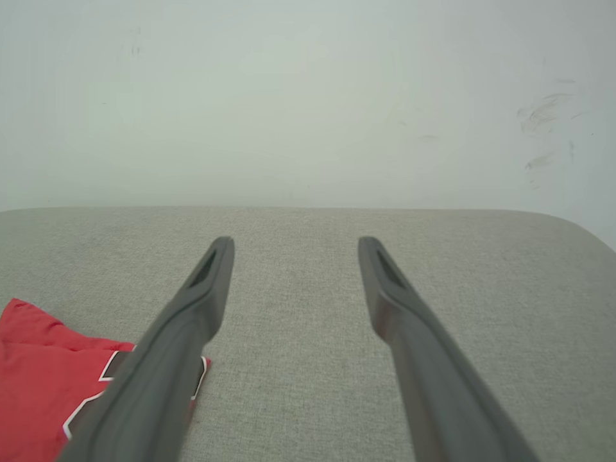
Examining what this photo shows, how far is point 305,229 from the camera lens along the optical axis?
1.488 feet

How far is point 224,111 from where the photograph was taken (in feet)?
2.00

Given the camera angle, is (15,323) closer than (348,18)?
Yes

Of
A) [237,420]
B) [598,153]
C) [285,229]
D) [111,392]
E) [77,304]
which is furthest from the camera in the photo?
[598,153]

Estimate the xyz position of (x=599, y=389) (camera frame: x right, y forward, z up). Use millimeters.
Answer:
(226, 242, -123)

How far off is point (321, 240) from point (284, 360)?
18.7cm

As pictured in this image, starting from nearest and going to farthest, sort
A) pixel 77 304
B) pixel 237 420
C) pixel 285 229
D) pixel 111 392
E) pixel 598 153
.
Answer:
pixel 111 392 → pixel 237 420 → pixel 77 304 → pixel 285 229 → pixel 598 153

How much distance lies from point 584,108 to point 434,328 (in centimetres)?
69.2

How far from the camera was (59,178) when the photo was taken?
736mm

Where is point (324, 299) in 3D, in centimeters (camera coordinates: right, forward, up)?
(1.6, 32.5, -7.0)

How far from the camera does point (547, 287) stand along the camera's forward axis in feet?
1.10

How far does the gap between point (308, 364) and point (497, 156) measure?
0.55 meters

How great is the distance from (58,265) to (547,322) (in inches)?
22.05

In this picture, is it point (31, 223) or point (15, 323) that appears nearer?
point (15, 323)

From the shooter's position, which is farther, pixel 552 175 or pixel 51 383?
pixel 552 175

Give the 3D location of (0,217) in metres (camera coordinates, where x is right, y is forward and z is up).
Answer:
(-0.589, 0.554, 0.026)

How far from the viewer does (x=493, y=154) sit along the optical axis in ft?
1.97

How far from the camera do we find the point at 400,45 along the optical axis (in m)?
0.53

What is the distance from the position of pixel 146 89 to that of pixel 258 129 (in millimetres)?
237

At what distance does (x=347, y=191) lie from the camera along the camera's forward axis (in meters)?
0.67

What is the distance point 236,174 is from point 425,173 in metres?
0.39

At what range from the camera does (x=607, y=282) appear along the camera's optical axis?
347 mm

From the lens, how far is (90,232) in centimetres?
46.6
